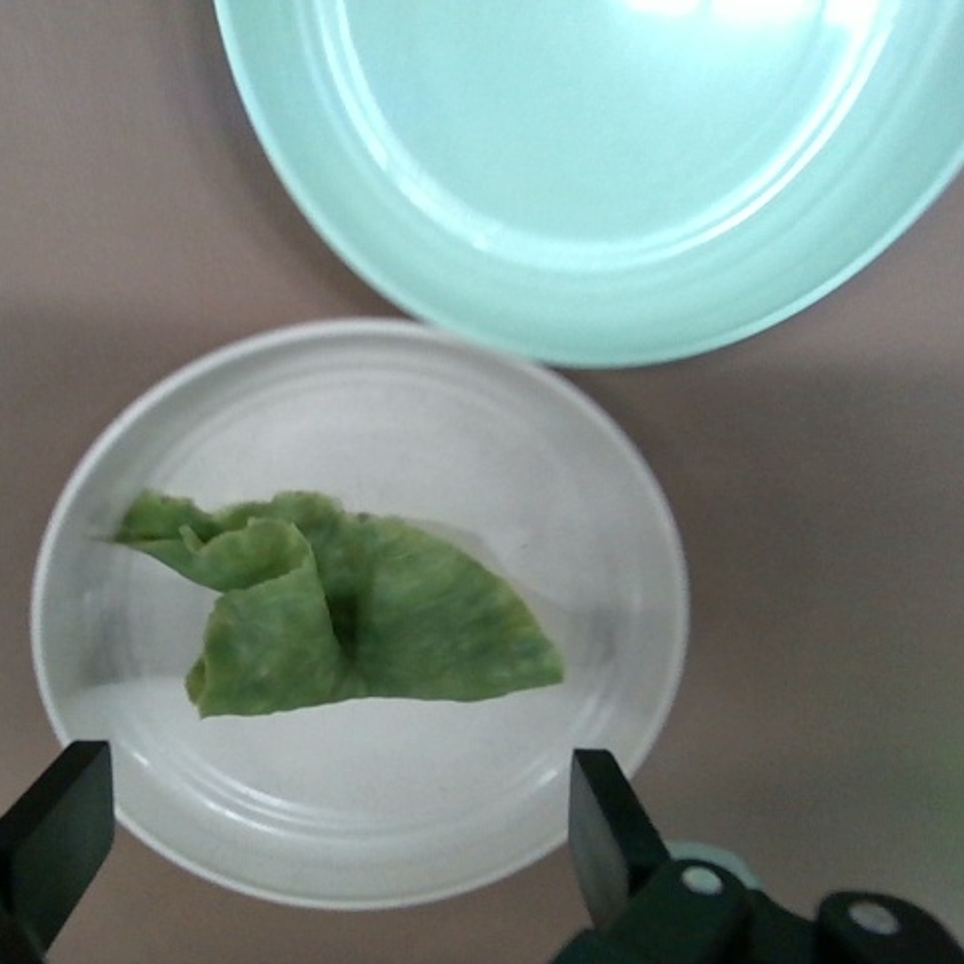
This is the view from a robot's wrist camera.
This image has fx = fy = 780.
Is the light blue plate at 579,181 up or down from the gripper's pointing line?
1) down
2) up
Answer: 2) up
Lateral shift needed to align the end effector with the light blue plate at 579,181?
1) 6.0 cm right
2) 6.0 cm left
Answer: 1) 6.0 cm right
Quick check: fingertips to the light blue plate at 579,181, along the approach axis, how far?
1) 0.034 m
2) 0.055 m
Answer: 2) 0.055 m
